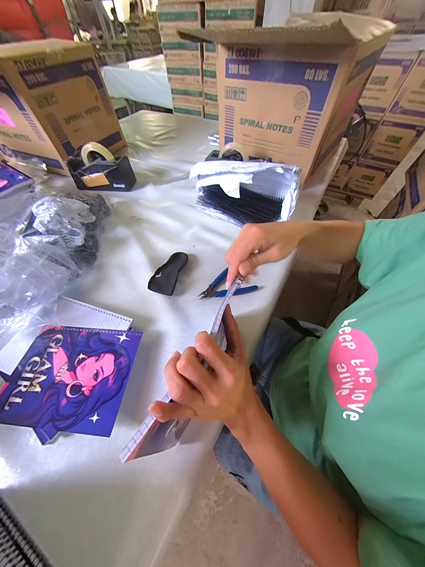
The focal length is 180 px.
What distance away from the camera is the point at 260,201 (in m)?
0.50

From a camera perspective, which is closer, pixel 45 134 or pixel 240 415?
pixel 240 415

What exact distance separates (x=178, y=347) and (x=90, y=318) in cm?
18.1

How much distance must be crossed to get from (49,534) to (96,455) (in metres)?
0.08

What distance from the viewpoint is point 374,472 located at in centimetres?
15.9

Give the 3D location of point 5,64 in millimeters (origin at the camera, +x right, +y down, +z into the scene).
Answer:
(-533, -562, 464)

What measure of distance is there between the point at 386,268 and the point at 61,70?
1004mm

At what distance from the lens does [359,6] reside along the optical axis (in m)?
1.03

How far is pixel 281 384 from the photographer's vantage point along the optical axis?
14.26 inches

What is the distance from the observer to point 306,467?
0.21 m

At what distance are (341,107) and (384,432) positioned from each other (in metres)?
0.69

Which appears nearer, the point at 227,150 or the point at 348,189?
the point at 227,150

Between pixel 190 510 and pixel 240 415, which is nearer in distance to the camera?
pixel 240 415

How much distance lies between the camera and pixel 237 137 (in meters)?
0.58

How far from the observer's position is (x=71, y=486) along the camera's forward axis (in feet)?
0.78

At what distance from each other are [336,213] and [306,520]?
2.10 m

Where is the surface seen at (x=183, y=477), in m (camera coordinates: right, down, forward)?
(-0.037, 0.254, 0.236)

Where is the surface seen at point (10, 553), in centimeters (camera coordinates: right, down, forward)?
(-21.0, 28.1, 18.8)

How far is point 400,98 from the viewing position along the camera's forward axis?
3.857 feet

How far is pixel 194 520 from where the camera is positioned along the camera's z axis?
708mm

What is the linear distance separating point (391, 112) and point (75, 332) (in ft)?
7.03

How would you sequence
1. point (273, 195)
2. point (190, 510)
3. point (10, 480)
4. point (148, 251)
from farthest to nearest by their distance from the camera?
point (190, 510), point (273, 195), point (148, 251), point (10, 480)

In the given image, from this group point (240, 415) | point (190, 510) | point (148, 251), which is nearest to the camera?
point (240, 415)
